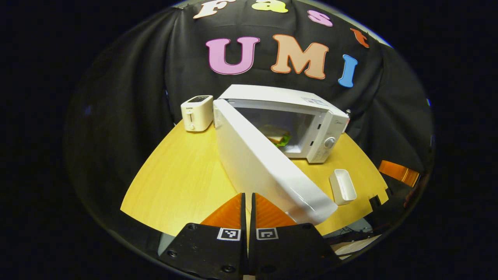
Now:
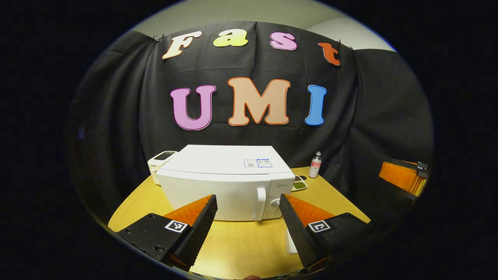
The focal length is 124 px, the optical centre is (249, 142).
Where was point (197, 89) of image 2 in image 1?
[239, 39]
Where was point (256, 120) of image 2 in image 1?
[297, 71]
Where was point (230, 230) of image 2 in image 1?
hidden
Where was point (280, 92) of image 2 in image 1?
[320, 53]
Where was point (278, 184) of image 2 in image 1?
[337, 120]
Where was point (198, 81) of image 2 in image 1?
[239, 34]
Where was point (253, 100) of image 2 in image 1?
[296, 54]
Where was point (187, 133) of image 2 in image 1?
[222, 78]
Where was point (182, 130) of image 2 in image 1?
[217, 75]
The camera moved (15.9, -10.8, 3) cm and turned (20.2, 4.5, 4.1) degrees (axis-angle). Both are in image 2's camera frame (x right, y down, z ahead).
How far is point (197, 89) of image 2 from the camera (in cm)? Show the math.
In image 1: (239, 39)
Lens distortion: too large to triangulate
Estimated depth ~ 62.2 cm
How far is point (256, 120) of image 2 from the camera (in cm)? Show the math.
In image 1: (297, 71)
Lens distortion: too large to triangulate
Estimated depth ~ 67.6 cm
